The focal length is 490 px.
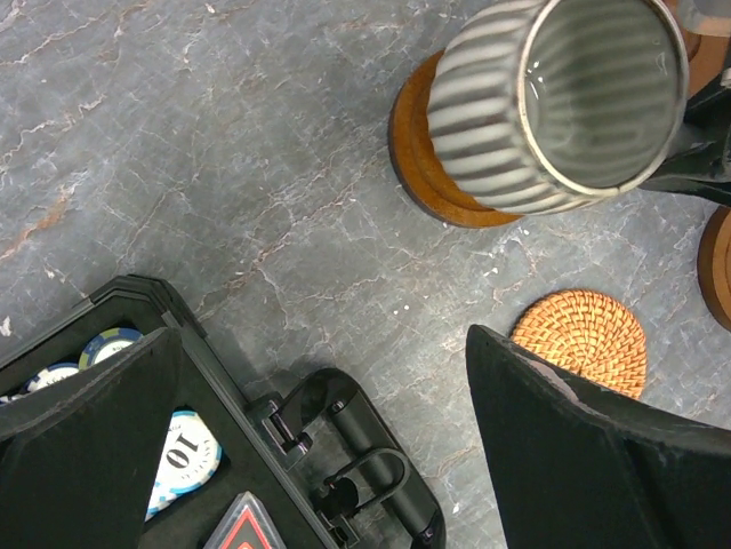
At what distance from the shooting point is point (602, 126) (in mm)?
251

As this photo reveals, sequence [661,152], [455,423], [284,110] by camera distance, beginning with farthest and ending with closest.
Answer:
[455,423]
[284,110]
[661,152]

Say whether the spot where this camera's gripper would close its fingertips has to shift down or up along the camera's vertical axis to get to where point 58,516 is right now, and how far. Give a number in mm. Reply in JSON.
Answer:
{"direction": "down", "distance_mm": 21}

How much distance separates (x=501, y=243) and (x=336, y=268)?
106 millimetres

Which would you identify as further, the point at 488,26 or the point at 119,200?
the point at 119,200

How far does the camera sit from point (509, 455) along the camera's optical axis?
117 millimetres

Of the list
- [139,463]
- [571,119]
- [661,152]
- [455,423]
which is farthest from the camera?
[455,423]

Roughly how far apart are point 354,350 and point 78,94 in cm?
21.6

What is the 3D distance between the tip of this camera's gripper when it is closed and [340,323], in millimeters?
149

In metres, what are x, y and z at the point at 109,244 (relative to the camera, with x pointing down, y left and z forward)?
(-0.017, 0.146, 0.269)

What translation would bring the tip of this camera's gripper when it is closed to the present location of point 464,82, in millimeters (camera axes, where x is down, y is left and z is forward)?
(-97, -53, 56)

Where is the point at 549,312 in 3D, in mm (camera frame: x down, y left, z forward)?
(24, -114, 317)

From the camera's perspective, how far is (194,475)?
0.788 ft

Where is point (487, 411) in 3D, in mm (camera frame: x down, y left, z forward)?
(36, -31, 132)

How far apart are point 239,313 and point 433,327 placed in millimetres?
118

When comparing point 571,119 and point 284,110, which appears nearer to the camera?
point 571,119

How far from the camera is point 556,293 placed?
0.324 m

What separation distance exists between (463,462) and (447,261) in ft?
0.417

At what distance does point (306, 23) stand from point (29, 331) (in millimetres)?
238

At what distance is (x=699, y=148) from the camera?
0.215 meters

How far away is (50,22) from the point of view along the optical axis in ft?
0.851

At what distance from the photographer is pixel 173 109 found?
274 mm

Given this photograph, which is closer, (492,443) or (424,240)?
(492,443)

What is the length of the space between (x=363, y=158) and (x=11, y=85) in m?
0.201

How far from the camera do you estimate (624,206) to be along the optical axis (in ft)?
1.090

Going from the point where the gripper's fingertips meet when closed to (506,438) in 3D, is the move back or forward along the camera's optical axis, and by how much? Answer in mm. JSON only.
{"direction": "back", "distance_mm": 30}

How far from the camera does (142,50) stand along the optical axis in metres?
0.270
